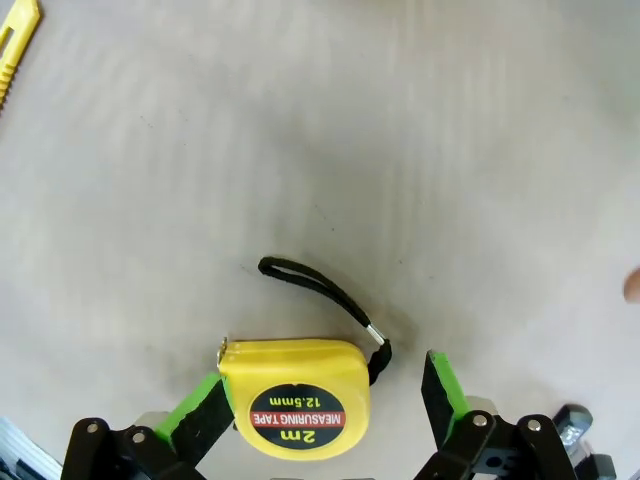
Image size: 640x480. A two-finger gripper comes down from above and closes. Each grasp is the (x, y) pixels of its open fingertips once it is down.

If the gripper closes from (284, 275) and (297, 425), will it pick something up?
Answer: No

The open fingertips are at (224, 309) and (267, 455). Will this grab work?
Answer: Yes

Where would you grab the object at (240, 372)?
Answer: [[214, 385], [387, 399]]

